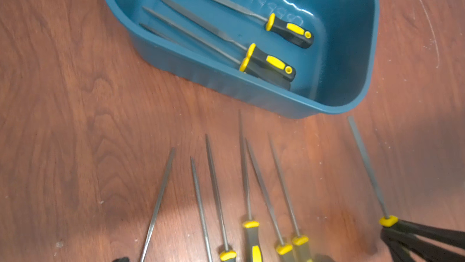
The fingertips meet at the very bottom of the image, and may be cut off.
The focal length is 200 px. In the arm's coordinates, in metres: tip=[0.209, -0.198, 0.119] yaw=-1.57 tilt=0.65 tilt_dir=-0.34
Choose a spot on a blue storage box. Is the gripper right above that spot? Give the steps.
Blue storage box: pixel (329, 2)
Where the gripper would land: (197, 217)
Gap right in the image ≈ 0.151 m
Gap up in the image ≈ 0.233 m
Image right, in the arm's axes = (cos(yaw), sin(yaw)) = (cos(-1.57), sin(-1.57)) = (0.001, -1.000)
Image up, in the arm's axes = (-sin(yaw), cos(yaw)) = (1.000, 0.001)
Move = gap right × image right + gap up × image up = 0.151 × (0.001, -1.000) + 0.233 × (1.000, 0.001) = (0.233, -0.151) m
Goal = tip + move = (0.209, -0.198) + (0.233, -0.151) = (0.442, -0.349) m
Distance to move = √(0.233² + (-0.151)²) = 0.278 m
Lined up (within 0.02 m)? 0.278 ≥ 0.02, so no
